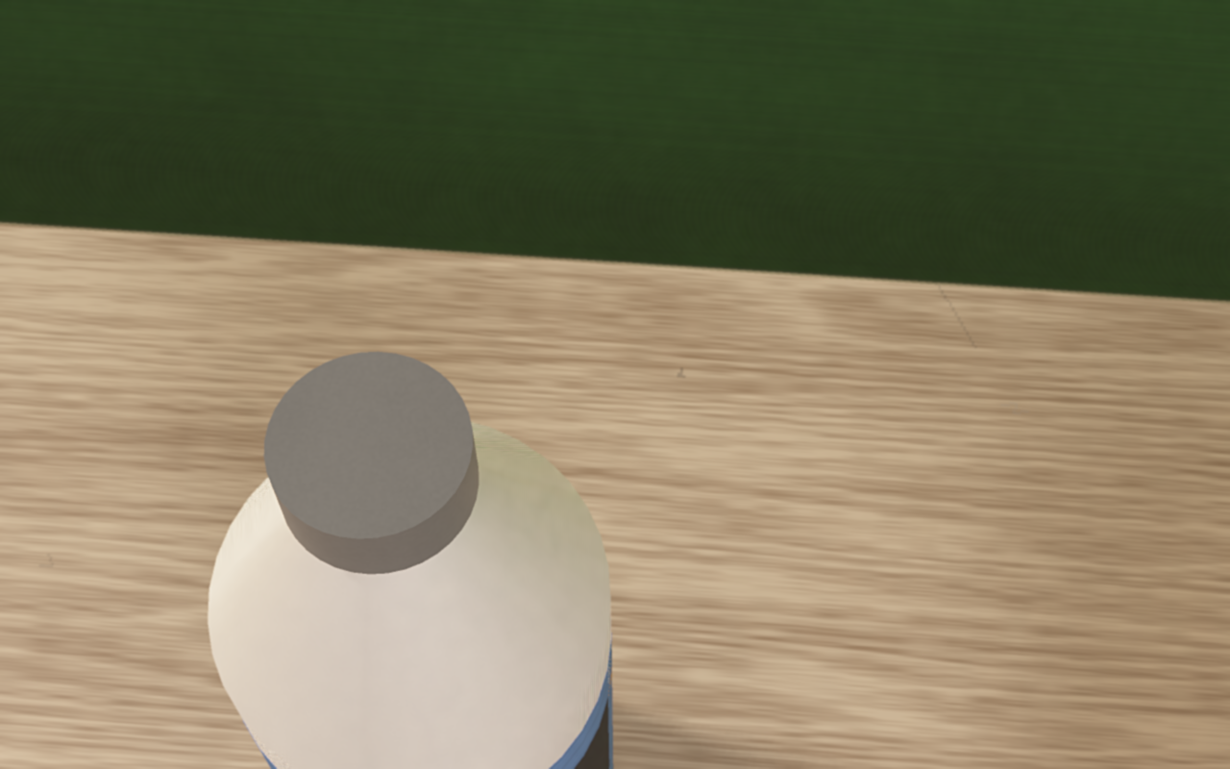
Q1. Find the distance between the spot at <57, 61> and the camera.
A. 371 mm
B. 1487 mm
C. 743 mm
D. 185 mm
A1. C

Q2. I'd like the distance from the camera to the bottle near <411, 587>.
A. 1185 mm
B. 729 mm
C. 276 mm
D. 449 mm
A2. C

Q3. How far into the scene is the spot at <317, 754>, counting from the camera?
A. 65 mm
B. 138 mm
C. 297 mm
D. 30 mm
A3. C

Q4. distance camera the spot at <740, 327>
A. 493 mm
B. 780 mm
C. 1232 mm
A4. A

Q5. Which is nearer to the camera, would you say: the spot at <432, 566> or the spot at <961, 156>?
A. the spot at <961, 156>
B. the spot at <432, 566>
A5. B

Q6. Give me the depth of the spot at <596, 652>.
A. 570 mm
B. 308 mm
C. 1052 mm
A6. B

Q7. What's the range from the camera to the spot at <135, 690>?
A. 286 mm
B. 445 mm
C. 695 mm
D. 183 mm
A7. B

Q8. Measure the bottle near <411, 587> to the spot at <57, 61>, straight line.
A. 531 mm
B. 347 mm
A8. A

